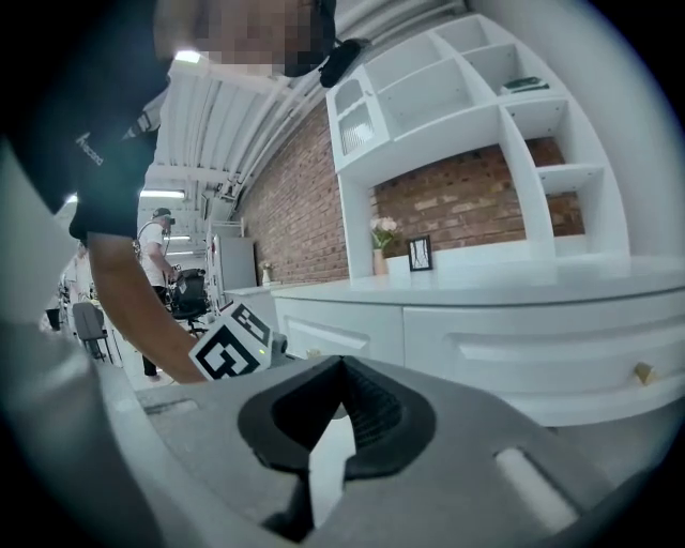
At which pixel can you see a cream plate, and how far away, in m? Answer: I can't spot any cream plate.
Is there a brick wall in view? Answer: yes
